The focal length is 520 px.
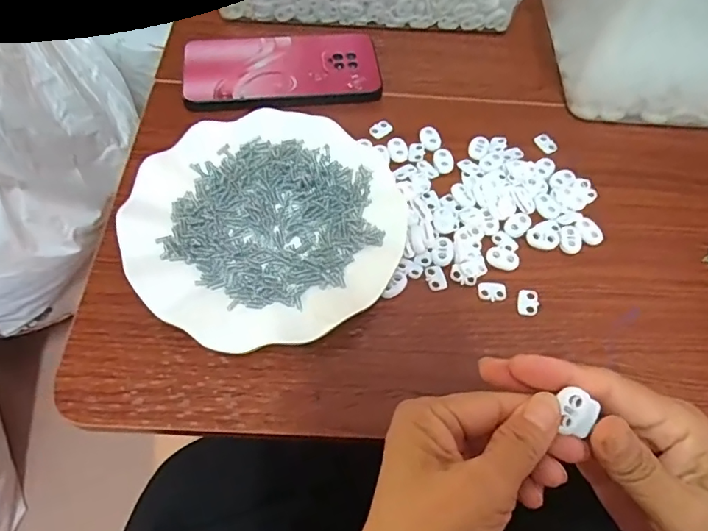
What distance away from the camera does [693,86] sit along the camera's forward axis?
1.420ft

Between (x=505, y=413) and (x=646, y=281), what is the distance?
19.1 centimetres

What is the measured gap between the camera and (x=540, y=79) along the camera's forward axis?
467mm

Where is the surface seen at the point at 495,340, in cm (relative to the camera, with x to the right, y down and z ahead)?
(9.2, 4.8, 34.0)

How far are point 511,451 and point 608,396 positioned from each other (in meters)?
0.062

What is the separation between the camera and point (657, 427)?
0.245 meters

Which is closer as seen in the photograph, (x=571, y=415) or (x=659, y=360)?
(x=571, y=415)

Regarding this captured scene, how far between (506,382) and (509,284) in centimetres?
11.5

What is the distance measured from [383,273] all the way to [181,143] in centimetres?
17.9

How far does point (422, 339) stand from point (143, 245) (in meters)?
0.192

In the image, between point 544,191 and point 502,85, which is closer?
point 544,191

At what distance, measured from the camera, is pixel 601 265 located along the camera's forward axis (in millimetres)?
372

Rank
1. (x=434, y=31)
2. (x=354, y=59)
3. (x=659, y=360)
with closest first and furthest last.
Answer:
(x=659, y=360), (x=354, y=59), (x=434, y=31)

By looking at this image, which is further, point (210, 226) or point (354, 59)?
point (354, 59)

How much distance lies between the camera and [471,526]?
0.657ft

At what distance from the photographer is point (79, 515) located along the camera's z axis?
2.700 feet

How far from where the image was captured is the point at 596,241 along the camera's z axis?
1.239 ft

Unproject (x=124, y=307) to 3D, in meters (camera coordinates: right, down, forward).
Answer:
(-0.147, 0.027, 0.335)

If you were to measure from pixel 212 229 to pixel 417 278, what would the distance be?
14.6 cm

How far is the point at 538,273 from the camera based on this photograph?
1.193 feet

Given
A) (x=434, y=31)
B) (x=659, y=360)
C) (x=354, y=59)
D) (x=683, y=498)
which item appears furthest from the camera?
(x=434, y=31)

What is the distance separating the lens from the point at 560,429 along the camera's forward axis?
24.3cm

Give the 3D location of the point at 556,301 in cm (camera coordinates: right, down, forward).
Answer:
(13.7, 2.5, 35.3)
